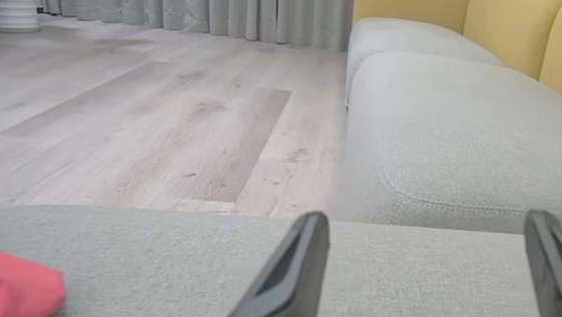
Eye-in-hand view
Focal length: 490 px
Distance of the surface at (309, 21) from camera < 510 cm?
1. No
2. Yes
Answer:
2
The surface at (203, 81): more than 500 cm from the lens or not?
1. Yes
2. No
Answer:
2
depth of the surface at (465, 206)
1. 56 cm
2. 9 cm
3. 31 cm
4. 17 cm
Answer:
1
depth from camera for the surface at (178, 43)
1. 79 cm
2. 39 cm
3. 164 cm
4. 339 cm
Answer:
4
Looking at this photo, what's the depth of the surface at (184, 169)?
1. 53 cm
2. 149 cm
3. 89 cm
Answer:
2
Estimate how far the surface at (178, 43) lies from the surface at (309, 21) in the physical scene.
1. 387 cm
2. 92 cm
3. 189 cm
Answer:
2
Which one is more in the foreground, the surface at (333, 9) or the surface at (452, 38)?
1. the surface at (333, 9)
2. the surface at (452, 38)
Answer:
2
